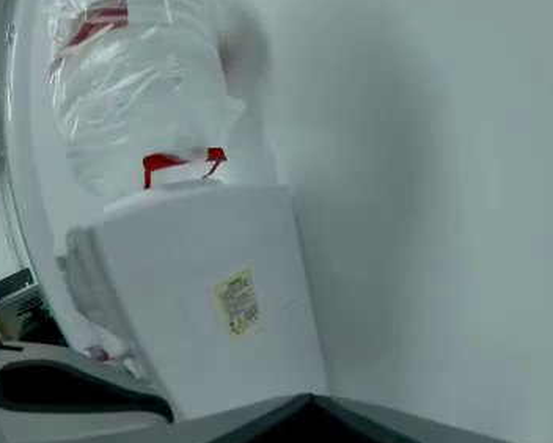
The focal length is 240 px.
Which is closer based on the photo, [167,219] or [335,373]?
[167,219]

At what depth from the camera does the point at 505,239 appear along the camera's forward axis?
0.203 m

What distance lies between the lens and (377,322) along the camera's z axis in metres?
0.321

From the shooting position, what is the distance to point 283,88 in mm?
345

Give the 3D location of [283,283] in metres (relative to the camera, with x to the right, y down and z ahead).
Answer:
(0.008, 0.085, 0.323)

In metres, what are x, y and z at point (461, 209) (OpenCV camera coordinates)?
(0.214, -0.025, 0.233)

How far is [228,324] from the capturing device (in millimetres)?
242

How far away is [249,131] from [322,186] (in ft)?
0.509

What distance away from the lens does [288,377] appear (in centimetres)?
30.8

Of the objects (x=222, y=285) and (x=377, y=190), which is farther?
(x=377, y=190)

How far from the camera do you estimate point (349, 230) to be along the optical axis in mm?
324

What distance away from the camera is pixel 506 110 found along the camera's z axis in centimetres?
18.7

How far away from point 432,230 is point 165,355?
0.323 meters

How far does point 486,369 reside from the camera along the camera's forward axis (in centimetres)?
22.0

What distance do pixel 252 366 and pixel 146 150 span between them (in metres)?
0.278

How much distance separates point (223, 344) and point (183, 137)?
0.227m

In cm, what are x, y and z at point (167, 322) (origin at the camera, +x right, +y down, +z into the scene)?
(-9.9, 8.3, 19.3)

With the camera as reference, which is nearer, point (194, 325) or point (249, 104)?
point (194, 325)

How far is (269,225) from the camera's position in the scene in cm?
31.3

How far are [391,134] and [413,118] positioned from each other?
3.2 centimetres

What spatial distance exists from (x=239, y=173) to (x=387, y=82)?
0.859 ft
